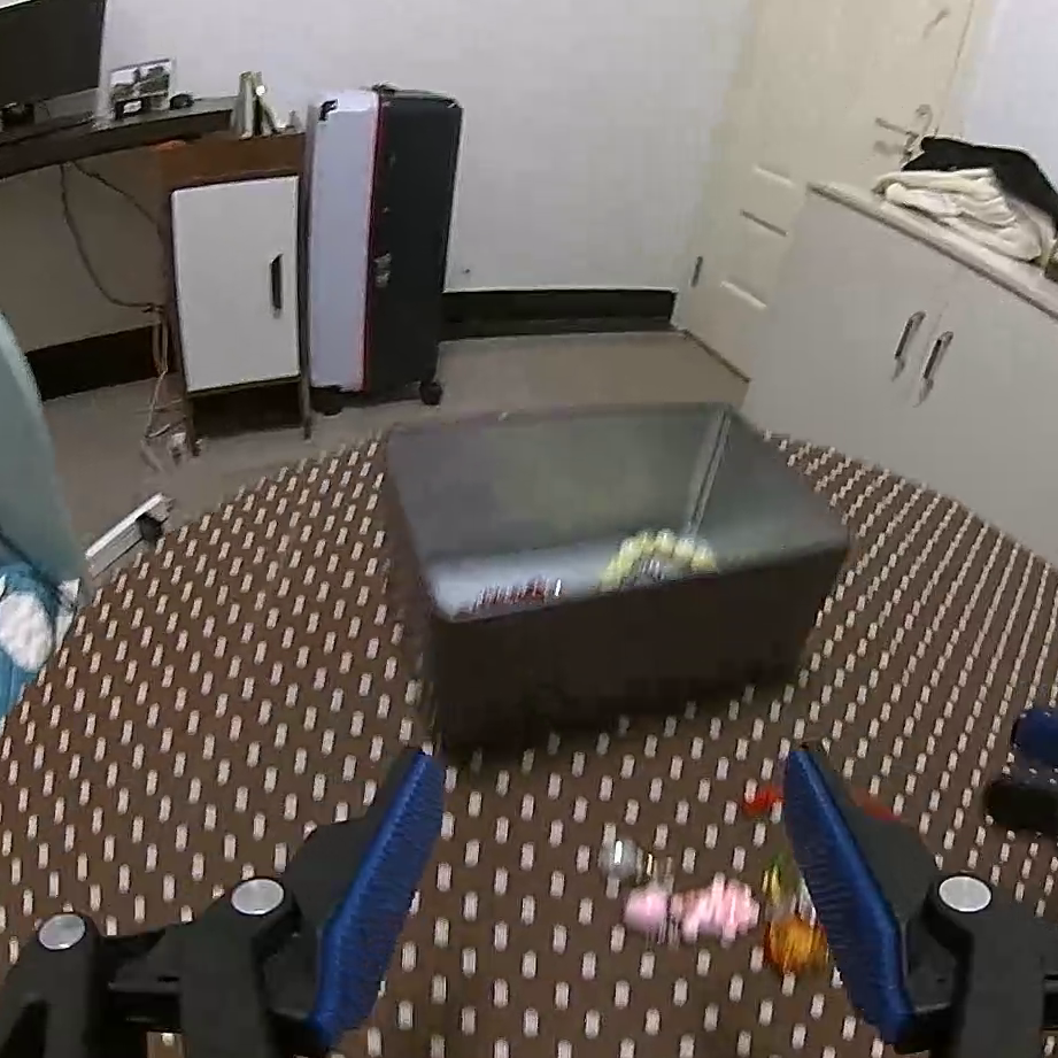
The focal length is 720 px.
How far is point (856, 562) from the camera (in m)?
0.34
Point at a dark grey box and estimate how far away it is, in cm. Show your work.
Pixel: (501, 499)
Edges: (597, 410), (641, 710)
Span in pixels = √((641 − 597)² + (710 − 410)²) = 303 px
Physical span ≈ 11.3 cm
Depth = focal length × physical span / span in pixels = 720 × 11.3 / 303 = 26.9 cm
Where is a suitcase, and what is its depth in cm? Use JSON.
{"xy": [379, 146], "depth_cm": 124.8}
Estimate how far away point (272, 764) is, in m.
0.20
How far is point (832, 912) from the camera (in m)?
0.09
